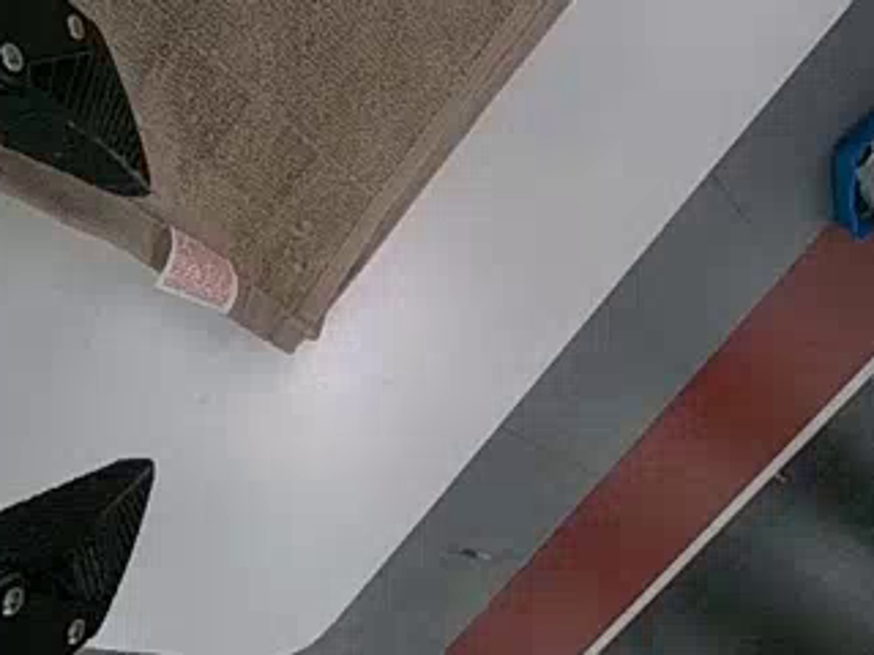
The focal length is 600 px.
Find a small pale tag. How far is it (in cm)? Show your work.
Location: (200, 274)
Opposite edges: (189, 300), (209, 249)
Span in pixels = sqrt((209 - 189)**2 + (300 - 249)**2) = 55 px
True span ~ 1.9 cm
Distance from the camera = focal length * true span / span in pixels = 600 * 1.9 / 55 = 20.7 cm
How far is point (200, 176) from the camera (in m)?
0.213
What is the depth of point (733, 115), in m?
0.293
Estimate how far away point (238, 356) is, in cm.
26.1
